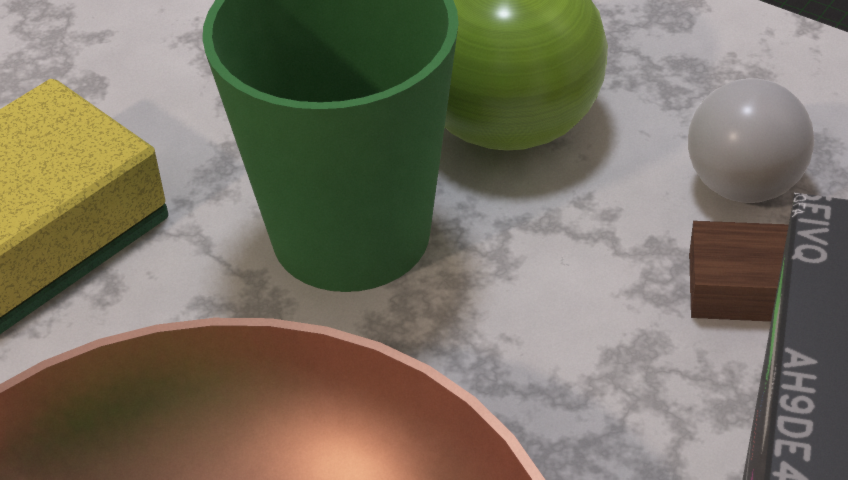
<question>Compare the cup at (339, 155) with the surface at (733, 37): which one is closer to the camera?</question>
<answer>The cup at (339, 155).</answer>
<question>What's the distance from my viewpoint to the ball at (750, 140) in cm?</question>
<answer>53.1 cm.</answer>
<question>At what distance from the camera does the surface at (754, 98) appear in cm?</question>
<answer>53.5 cm.</answer>
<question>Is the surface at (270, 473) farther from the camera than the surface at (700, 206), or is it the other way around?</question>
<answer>The surface at (700, 206).</answer>
